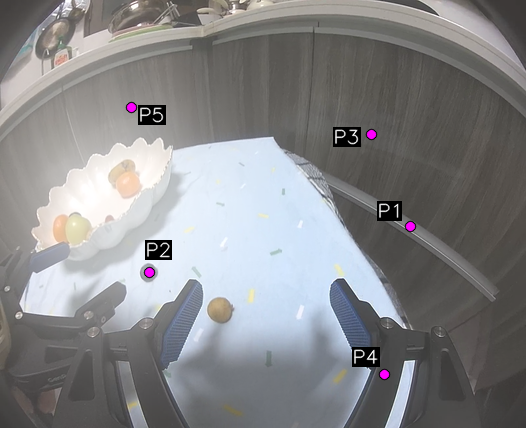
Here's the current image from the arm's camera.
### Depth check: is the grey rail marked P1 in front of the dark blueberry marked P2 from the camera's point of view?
no

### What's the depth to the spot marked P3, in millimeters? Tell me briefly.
301 mm from the camera.

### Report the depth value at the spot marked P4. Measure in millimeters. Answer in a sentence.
I'd estimate 46 mm.

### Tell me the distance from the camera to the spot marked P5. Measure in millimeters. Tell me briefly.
388 mm or so.

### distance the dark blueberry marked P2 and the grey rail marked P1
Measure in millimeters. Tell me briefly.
Around 448 mm, point to point.

